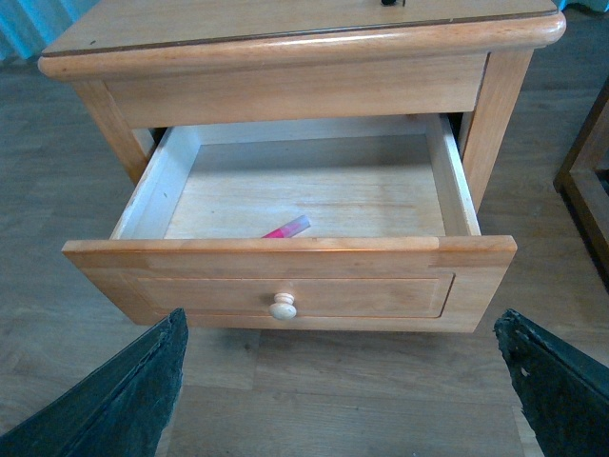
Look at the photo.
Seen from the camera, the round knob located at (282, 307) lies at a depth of 34 cm.
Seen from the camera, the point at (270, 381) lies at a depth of 63 cm.
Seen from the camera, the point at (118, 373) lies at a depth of 7 cm.
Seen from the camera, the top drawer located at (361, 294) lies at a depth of 34 cm.
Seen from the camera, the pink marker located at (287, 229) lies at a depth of 45 cm.
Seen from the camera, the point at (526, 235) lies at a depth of 75 cm.
